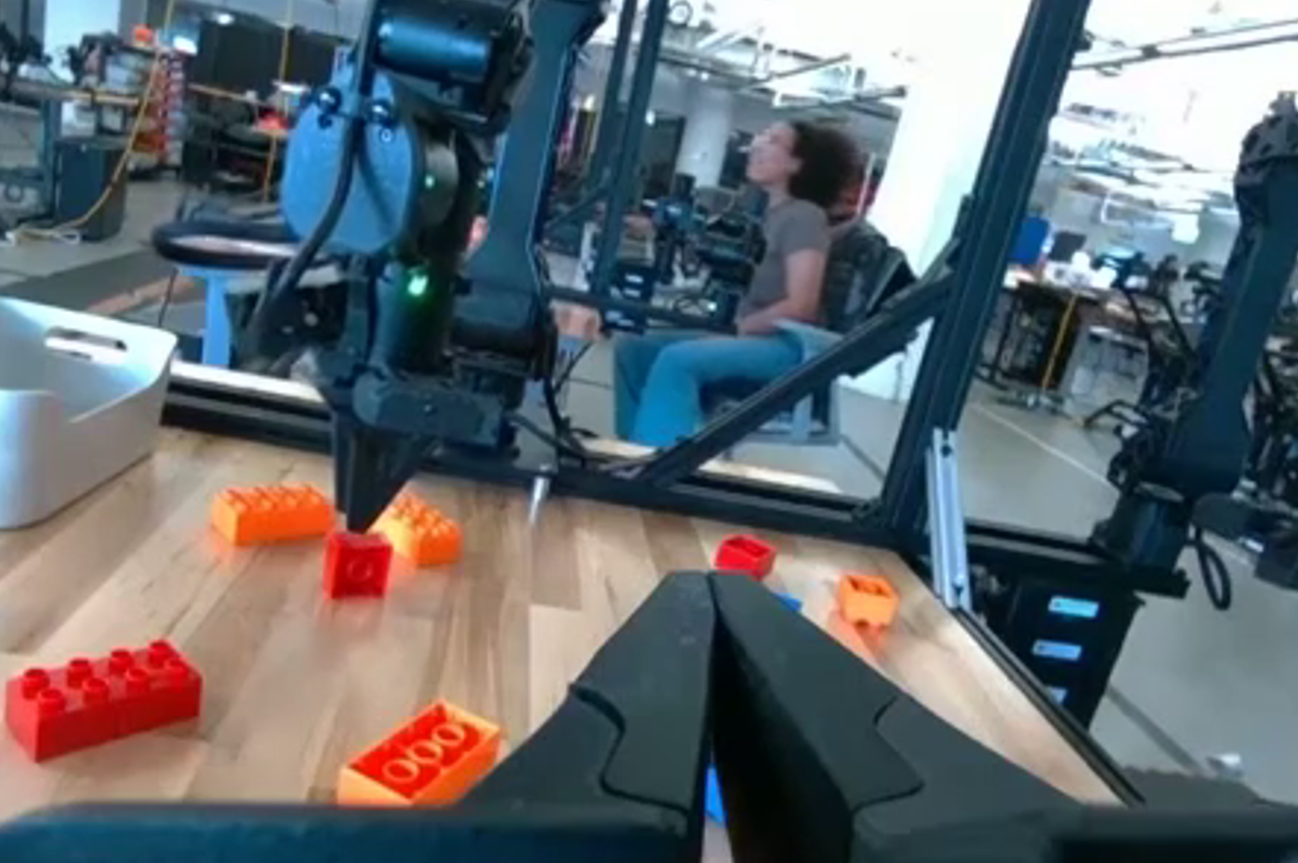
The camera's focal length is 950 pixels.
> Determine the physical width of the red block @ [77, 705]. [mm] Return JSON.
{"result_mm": 32}
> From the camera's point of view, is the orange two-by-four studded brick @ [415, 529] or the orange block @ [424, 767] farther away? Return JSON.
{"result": "orange two-by-four studded brick"}
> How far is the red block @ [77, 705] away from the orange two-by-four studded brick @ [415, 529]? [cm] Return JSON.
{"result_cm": 25.0}
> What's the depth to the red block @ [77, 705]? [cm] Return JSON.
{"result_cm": 36.6}
